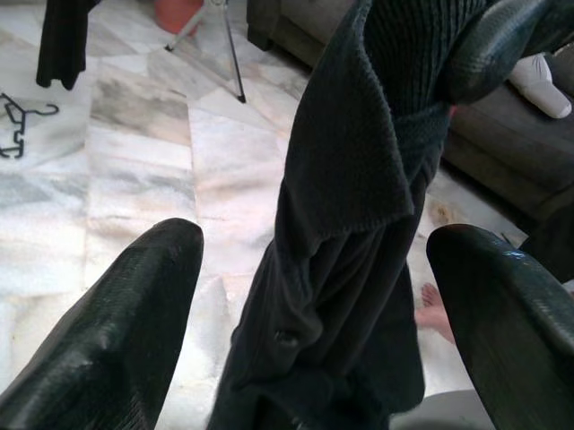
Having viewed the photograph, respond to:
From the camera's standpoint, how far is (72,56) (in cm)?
92.7

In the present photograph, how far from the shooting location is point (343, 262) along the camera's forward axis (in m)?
0.10

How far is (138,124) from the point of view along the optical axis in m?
1.14

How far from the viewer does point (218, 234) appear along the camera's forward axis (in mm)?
983

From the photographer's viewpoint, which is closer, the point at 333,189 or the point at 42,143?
the point at 333,189

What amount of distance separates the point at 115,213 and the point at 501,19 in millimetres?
976

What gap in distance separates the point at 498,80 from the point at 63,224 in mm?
973

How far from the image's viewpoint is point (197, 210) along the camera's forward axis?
1.00 metres

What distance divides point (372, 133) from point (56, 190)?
1.03 m

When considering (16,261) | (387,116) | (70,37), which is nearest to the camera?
(387,116)

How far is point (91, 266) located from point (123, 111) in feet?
1.88

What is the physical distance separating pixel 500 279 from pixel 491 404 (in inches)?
0.94

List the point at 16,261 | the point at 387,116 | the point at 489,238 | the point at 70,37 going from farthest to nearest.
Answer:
the point at 70,37 > the point at 16,261 > the point at 489,238 > the point at 387,116

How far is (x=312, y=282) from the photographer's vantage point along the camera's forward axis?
4.08 inches

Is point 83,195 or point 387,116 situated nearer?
point 387,116

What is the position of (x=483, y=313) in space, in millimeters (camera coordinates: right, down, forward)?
(38, 18, 73)

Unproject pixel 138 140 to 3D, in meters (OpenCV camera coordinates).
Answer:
(-0.469, -0.245, 1.095)

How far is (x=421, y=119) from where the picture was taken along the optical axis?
0.07 metres

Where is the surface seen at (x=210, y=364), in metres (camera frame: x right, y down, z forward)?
(-0.178, 0.308, 0.781)

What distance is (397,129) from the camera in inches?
2.86

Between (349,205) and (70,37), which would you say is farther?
(70,37)

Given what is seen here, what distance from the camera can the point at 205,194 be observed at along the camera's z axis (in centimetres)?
105.1

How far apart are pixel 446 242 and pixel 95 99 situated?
1304mm
